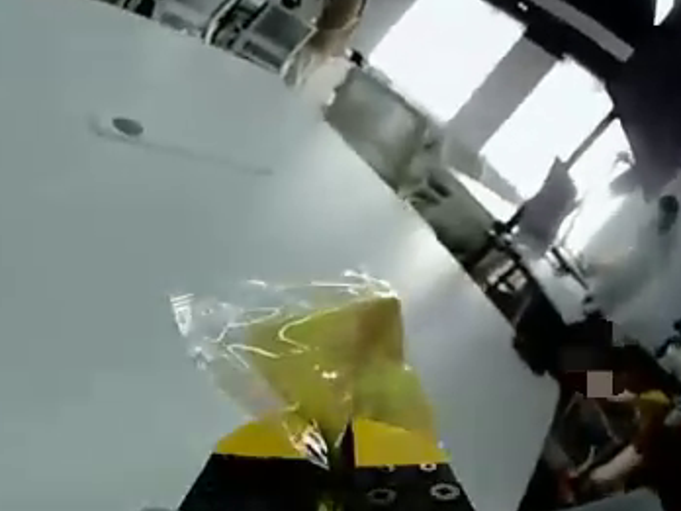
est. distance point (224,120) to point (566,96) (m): 4.414
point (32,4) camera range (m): 0.463
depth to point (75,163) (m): 0.327
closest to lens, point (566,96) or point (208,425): point (208,425)
